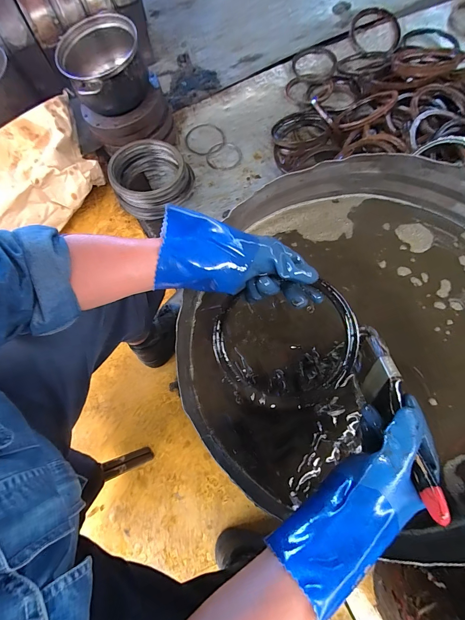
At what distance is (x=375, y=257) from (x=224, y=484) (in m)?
0.58

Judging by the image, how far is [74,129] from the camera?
3.124ft

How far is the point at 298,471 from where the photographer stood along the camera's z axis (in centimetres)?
42.0

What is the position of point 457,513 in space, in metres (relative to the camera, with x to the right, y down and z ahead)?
(0.301, 0.274, 0.392)

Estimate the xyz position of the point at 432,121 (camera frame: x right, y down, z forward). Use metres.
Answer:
(0.610, -0.574, 0.959)

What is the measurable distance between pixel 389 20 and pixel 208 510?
1.71m

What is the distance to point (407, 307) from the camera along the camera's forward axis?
0.50 meters

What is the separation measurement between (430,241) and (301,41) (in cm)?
110.7

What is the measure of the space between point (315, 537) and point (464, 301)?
0.44 meters

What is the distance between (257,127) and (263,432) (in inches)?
38.70

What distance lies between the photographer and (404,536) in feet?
1.27

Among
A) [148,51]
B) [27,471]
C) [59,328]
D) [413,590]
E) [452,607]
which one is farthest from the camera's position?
[148,51]

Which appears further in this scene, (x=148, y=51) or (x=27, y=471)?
(x=148, y=51)

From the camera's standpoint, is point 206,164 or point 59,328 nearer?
point 59,328

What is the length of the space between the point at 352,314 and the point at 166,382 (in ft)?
1.75

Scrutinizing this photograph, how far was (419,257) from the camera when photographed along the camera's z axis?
20.91 inches

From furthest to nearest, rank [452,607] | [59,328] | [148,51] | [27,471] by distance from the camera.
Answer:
[148,51]
[452,607]
[59,328]
[27,471]

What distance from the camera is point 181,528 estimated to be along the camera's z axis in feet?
2.15

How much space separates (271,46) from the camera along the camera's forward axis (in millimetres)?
1194

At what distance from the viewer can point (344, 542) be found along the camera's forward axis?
10.17 inches

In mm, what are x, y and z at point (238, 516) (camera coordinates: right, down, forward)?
(14, 472, 653)

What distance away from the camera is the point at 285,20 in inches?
50.09

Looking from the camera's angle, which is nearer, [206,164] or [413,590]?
[413,590]
